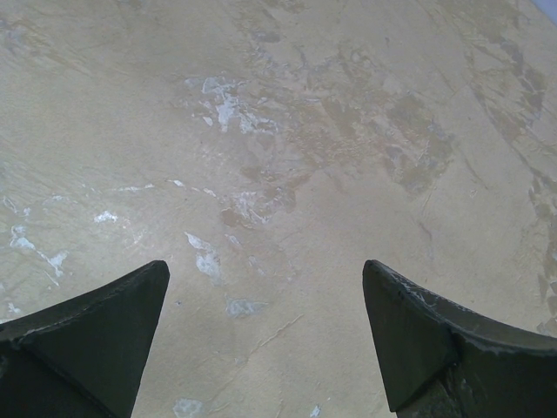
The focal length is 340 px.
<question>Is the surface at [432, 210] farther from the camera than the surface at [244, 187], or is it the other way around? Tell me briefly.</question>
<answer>The surface at [432, 210], by depth.</answer>
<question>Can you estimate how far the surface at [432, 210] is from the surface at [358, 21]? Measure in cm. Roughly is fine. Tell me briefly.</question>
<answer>They're about 18 centimeters apart.</answer>
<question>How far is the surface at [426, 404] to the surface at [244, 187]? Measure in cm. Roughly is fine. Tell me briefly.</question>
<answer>Somewhere around 19 centimeters.</answer>
